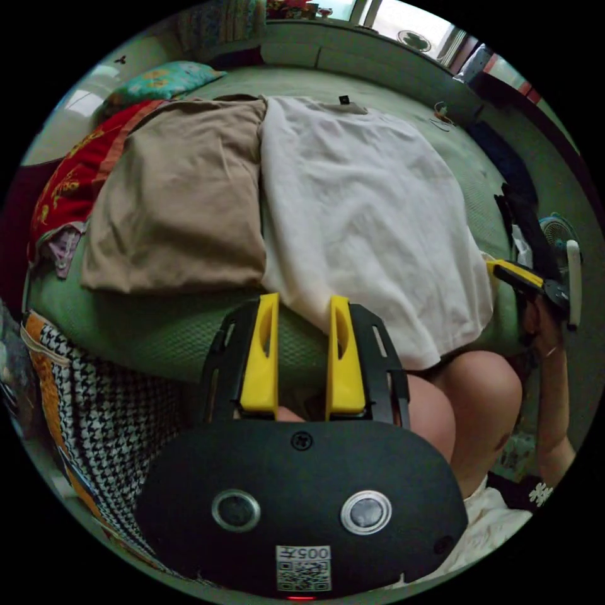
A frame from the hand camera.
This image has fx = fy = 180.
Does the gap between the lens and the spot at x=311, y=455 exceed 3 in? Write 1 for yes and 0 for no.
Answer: 0
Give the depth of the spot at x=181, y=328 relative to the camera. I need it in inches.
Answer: 7.0 in
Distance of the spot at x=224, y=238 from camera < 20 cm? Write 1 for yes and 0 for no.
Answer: 1
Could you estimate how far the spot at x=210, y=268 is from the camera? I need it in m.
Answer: 0.162 m
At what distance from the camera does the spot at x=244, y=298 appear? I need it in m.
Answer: 0.189 m
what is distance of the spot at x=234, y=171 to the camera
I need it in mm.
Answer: 162 mm
